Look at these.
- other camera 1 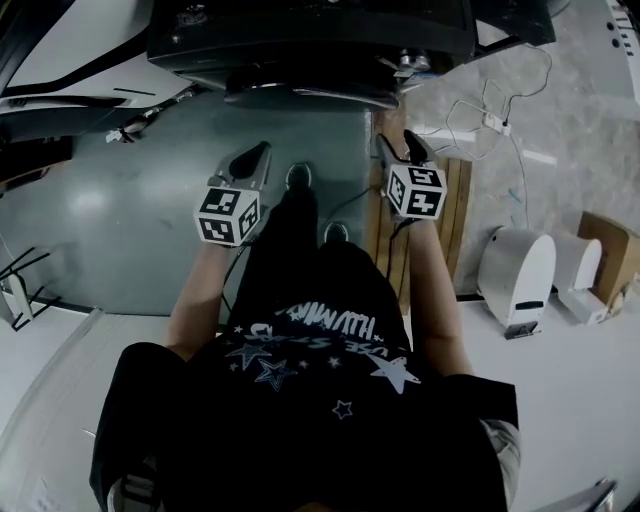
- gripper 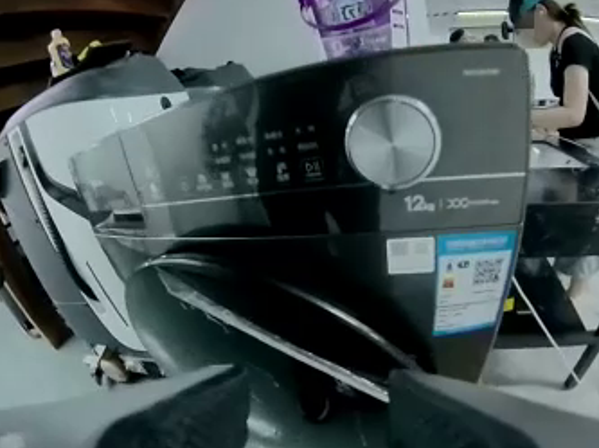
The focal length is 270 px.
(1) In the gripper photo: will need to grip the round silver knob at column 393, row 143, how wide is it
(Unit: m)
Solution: approx. 0.066 meters
